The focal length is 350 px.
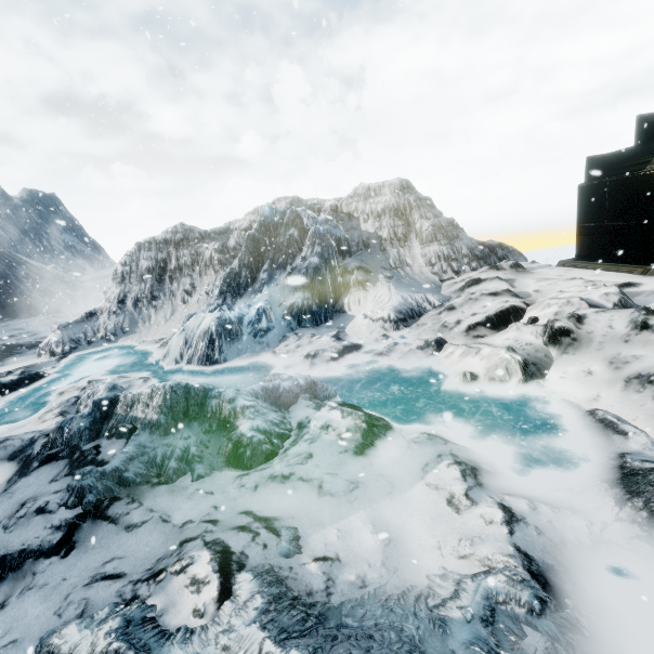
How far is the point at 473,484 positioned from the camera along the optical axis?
4.42m

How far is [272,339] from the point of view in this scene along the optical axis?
11.9 meters

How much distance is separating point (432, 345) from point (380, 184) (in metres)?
11.9

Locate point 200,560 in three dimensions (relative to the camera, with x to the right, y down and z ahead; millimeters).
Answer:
(-1306, 2410, 3577)

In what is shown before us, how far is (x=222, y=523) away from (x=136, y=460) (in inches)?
79.7

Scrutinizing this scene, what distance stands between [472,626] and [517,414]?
4.29 meters

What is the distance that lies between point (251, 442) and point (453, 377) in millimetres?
4594

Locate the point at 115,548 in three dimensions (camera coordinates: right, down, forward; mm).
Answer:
(-2588, 2702, 4212)

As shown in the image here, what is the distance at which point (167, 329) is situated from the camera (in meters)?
16.4

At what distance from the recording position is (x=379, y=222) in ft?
55.9

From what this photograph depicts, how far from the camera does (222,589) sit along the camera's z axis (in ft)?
10.8

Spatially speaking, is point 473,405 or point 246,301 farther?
point 246,301

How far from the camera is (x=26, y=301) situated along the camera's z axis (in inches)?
1206

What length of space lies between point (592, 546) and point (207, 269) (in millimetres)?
18220

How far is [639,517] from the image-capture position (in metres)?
3.74

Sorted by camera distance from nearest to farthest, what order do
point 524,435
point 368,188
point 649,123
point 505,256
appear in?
point 524,435 → point 649,123 → point 505,256 → point 368,188

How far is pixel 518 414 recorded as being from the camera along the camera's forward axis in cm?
639

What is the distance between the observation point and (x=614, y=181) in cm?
1142

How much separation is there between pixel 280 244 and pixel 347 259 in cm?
328

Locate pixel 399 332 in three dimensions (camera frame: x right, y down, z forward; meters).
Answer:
(2.36, 0.19, 11.40)

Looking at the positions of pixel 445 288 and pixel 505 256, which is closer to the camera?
pixel 445 288

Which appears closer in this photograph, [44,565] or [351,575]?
[351,575]

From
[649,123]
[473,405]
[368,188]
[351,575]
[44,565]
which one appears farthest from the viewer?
[368,188]
